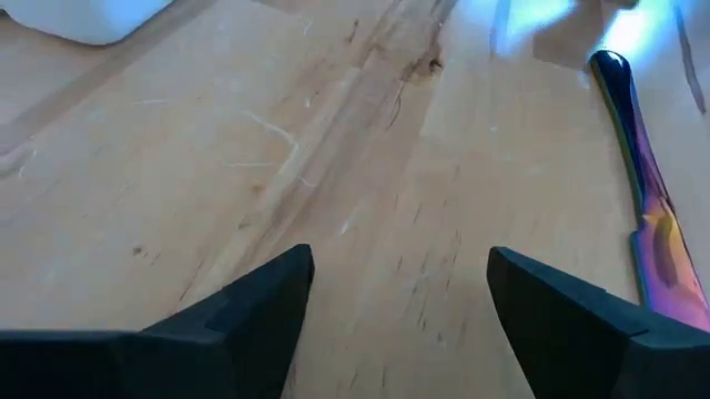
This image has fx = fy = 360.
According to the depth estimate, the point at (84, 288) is 4.0 in from the camera.
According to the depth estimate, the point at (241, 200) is 4.9 in from the camera.
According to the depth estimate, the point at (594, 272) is 4.9 in from the camera.
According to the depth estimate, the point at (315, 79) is 6.6 in from the camera.
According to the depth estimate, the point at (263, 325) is 2.8 in from the camera.
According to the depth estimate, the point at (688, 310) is 4.6 in from the camera.
